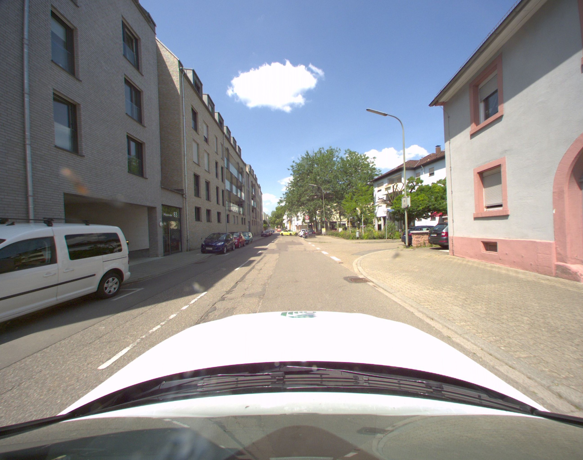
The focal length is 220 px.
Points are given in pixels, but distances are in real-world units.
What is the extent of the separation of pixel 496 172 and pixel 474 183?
0.81m

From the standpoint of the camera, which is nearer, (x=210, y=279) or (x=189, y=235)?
(x=210, y=279)

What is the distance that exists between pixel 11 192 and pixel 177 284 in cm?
527

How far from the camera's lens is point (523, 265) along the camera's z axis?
6036 mm

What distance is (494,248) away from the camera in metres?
7.31

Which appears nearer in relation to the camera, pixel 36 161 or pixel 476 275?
pixel 476 275

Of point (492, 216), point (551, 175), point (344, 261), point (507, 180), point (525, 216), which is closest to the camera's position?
point (551, 175)

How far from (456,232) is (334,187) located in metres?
31.9

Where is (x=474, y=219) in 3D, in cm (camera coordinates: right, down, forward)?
(659, -33, 802)

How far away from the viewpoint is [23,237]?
3.85 metres

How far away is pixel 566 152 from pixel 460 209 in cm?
399

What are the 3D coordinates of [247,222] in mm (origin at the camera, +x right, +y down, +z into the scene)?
(-9380, -1312, 42975)

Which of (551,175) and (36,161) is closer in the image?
(551,175)

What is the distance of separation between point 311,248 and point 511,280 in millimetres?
12560

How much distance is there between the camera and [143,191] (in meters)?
12.0

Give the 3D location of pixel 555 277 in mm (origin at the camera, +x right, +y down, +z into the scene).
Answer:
(6150, 1142, 5168)

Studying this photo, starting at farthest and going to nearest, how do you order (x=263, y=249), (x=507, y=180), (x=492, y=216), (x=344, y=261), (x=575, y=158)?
(x=263, y=249) > (x=344, y=261) > (x=492, y=216) > (x=507, y=180) > (x=575, y=158)

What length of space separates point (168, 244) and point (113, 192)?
9.14 m

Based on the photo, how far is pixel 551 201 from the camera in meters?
5.32

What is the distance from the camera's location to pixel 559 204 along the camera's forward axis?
5154mm

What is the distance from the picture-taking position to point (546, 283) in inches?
186

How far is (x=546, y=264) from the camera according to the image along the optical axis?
5.42 m

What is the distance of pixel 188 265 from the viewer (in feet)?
35.5
